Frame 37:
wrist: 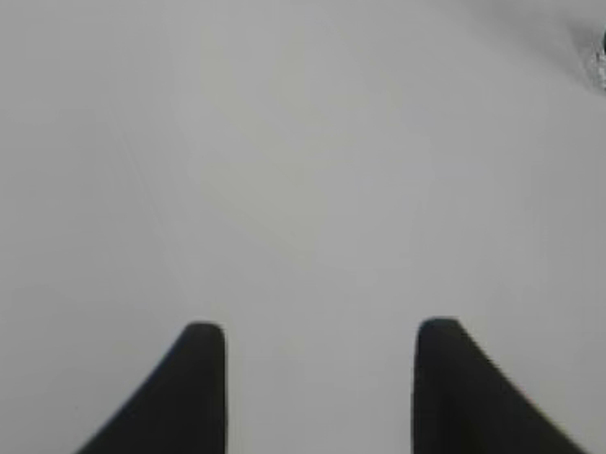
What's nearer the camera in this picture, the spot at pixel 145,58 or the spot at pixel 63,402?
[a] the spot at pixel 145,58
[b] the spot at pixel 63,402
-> [b] the spot at pixel 63,402
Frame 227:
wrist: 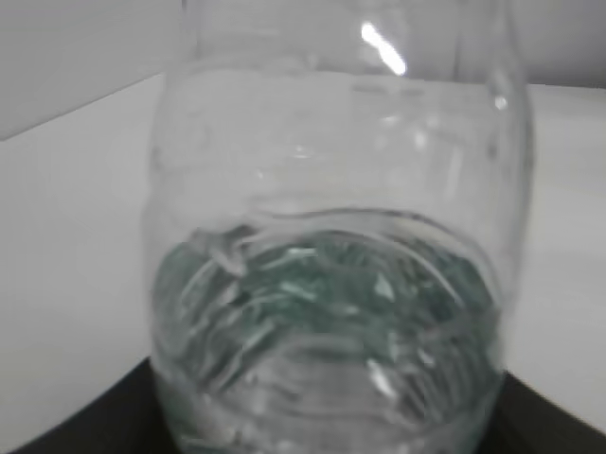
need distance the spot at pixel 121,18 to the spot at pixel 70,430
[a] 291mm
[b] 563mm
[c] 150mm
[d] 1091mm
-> [b] 563mm
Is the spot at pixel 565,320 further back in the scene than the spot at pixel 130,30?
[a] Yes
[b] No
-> [b] No
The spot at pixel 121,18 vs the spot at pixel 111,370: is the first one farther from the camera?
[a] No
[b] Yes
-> [b] Yes
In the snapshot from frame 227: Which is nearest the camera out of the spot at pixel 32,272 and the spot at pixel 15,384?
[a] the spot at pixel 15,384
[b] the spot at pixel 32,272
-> [a] the spot at pixel 15,384
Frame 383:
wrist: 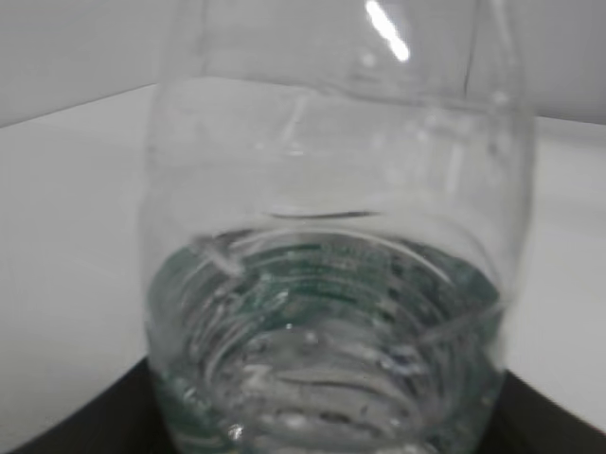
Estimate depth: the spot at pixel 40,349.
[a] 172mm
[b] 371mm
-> [a] 172mm
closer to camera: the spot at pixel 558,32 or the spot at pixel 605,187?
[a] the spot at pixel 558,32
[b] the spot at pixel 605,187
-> [b] the spot at pixel 605,187
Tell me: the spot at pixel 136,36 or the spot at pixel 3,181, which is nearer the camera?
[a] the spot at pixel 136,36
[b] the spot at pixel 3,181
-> [b] the spot at pixel 3,181
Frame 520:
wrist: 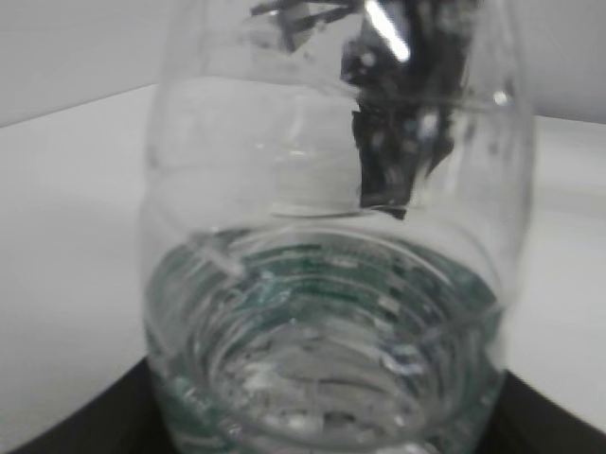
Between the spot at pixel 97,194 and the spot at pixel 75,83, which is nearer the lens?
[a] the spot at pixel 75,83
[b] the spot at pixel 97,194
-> [b] the spot at pixel 97,194
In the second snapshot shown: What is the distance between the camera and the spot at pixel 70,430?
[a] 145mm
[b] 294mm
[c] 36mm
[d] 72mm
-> [d] 72mm
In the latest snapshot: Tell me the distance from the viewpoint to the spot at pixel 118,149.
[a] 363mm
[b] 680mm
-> [a] 363mm
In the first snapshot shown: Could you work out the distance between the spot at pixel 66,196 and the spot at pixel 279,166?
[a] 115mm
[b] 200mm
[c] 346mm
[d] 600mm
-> [a] 115mm
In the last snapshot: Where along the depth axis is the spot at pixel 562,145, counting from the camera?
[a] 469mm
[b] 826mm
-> [a] 469mm
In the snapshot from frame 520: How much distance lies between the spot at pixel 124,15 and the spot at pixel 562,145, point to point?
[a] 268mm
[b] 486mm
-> [b] 486mm
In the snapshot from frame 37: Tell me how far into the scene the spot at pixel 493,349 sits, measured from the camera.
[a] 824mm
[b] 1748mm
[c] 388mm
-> [c] 388mm
